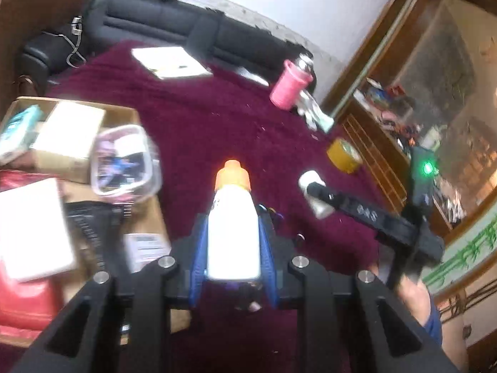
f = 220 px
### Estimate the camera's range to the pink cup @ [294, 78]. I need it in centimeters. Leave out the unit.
61.9

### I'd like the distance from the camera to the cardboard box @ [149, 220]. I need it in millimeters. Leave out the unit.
219

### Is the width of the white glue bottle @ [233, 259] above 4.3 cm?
no

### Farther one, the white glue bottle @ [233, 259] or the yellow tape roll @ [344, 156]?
yellow tape roll

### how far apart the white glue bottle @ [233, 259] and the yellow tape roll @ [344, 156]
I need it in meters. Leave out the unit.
0.571

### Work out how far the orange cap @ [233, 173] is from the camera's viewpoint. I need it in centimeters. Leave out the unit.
12.7

